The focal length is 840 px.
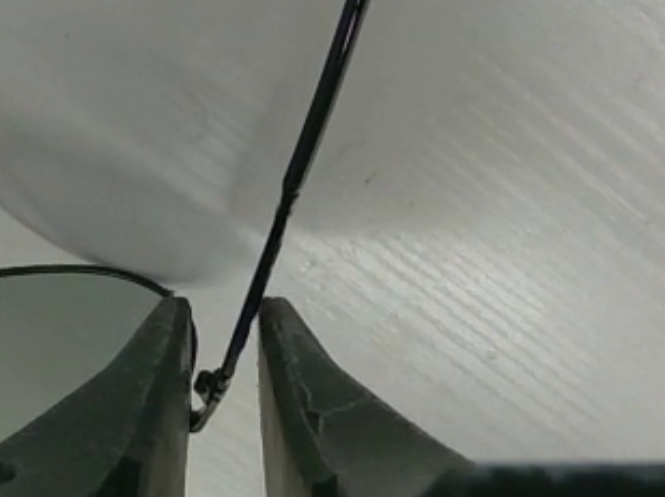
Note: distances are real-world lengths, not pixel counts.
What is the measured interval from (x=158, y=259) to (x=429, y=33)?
72mm

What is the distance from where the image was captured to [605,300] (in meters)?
0.164

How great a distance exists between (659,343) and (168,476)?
0.111 m

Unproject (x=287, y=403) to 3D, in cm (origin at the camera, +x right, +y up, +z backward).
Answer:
(-0.5, -1.8, -9.7)

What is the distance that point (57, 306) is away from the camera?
0.540 feet

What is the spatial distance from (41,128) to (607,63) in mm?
106

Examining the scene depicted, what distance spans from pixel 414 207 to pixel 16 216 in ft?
0.277

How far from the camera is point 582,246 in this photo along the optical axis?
6.29 inches

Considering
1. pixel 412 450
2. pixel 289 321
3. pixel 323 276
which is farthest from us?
pixel 323 276

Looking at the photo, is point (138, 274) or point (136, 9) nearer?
point (136, 9)

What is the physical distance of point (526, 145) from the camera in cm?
15.2

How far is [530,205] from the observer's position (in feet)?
0.516

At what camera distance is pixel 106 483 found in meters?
0.070

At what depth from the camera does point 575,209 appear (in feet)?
0.514

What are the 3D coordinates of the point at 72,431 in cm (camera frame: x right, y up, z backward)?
(-2.7, -1.9, -8.5)

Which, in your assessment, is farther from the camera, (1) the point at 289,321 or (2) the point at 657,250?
(2) the point at 657,250

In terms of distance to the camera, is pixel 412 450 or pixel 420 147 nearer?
pixel 412 450

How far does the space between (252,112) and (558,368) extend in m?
0.079

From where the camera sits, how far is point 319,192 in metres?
0.162

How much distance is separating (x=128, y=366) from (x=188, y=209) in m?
0.066

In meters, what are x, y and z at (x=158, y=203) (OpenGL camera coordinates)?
(-0.036, 0.009, -0.169)

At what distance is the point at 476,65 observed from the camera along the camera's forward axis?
0.147 metres

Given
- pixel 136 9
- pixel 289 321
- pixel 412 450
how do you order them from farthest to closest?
1. pixel 136 9
2. pixel 289 321
3. pixel 412 450
